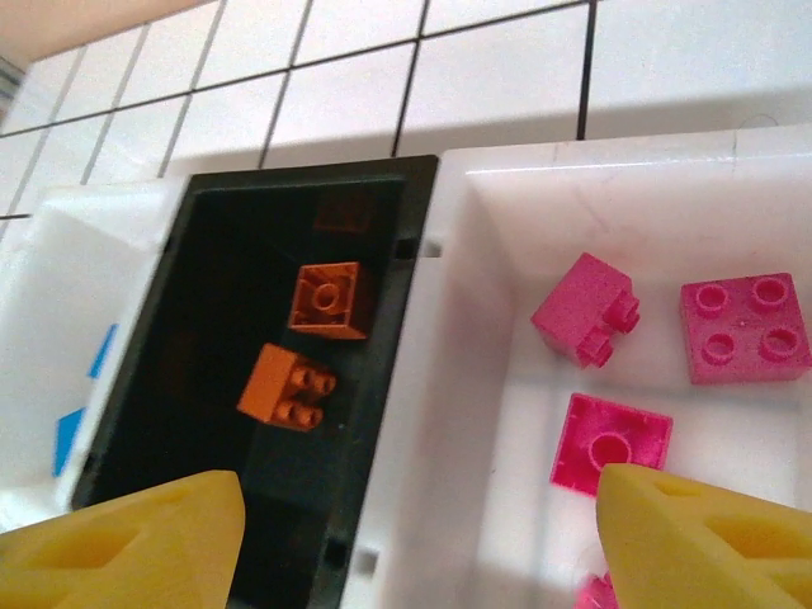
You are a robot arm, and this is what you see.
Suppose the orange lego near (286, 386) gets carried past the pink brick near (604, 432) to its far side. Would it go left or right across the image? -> Right.
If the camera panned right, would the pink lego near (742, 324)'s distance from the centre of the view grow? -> No.
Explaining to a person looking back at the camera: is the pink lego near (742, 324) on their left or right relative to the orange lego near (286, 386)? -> Left.
